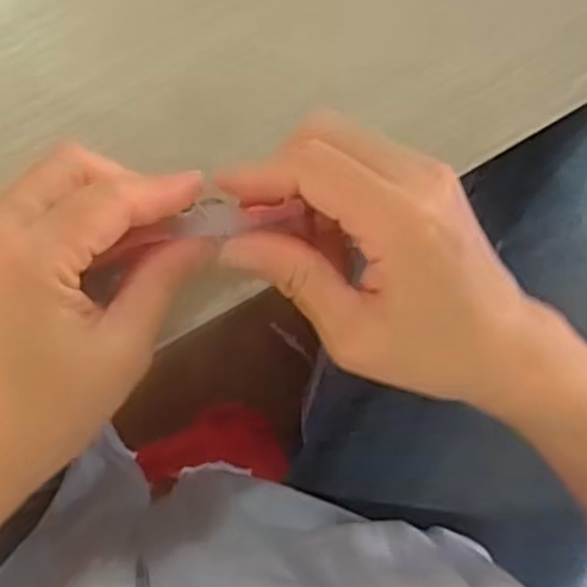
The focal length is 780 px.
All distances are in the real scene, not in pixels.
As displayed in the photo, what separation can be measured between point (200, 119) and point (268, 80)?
0.032 meters

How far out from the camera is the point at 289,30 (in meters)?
0.316

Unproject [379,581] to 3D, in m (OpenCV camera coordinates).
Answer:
(0.033, 0.113, 0.313)

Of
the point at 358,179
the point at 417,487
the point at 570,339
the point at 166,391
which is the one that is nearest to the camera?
the point at 358,179

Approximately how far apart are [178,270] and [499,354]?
0.369 feet

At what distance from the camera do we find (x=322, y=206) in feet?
0.832

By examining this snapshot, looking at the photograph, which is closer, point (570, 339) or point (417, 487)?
point (570, 339)

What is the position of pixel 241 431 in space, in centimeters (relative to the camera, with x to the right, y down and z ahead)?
(-7.2, 18.5, 104.9)

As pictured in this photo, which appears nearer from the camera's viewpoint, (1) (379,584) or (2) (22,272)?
(2) (22,272)

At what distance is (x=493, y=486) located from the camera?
399 millimetres

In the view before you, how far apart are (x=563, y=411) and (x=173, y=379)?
2.576 ft

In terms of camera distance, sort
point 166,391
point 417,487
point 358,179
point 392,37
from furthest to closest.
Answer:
point 166,391 → point 417,487 → point 392,37 → point 358,179

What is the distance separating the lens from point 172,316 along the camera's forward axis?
0.295 metres

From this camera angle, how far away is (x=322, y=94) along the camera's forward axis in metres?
0.313

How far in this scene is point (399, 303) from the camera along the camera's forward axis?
252 mm

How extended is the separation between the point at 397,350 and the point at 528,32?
0.546ft

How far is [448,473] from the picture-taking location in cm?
40.8

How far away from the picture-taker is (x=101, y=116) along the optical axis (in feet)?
0.978

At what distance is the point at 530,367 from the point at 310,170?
10.2 cm

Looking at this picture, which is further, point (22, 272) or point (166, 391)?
point (166, 391)

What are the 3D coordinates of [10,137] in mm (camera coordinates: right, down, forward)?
(-109, -60, 288)

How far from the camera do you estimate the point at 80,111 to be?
0.975 ft

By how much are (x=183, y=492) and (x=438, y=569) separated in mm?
180
